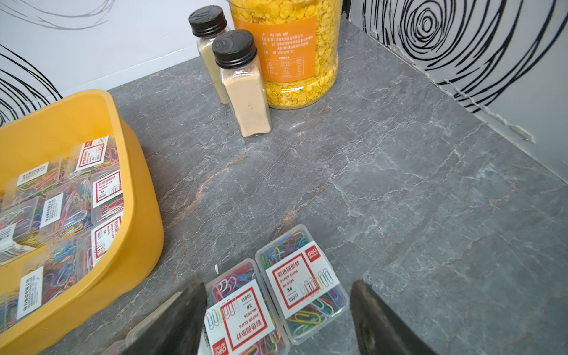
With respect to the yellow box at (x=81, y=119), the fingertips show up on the right side of the frame.
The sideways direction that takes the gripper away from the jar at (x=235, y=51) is right.
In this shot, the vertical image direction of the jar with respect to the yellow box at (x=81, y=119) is up.
